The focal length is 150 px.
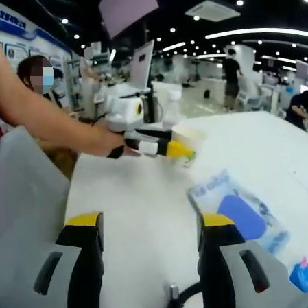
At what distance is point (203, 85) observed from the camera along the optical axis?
4410 mm

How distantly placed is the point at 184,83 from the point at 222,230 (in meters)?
5.294

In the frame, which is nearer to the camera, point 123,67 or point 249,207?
point 249,207

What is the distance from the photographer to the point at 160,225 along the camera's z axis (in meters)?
0.226

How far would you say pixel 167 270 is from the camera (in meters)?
0.155

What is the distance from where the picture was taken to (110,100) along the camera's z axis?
258mm

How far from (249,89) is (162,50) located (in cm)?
338.1

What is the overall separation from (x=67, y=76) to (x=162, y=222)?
15.861 ft

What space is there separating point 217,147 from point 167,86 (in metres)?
1.850

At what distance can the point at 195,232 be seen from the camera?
8.15 inches

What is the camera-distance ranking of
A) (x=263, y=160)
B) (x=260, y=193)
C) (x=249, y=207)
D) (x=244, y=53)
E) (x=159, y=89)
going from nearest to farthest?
1. (x=249, y=207)
2. (x=260, y=193)
3. (x=263, y=160)
4. (x=159, y=89)
5. (x=244, y=53)

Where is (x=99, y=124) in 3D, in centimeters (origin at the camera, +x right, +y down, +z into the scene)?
(-11.4, -6.2, 28.9)

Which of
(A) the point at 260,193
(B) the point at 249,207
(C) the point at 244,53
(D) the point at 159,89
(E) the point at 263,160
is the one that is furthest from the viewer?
(C) the point at 244,53

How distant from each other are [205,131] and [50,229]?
0.579 m

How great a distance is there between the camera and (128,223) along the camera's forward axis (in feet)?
0.755

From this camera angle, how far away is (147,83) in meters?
0.620

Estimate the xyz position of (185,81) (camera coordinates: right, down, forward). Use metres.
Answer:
(1.126, -2.514, 4.590)

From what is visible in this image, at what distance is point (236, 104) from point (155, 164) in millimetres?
3337

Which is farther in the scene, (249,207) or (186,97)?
(186,97)

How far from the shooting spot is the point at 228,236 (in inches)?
2.72

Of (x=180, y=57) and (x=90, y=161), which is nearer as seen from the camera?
(x=90, y=161)

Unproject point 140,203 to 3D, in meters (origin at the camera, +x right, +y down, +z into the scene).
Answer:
(-0.026, 0.097, 0.269)

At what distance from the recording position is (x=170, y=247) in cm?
18.8
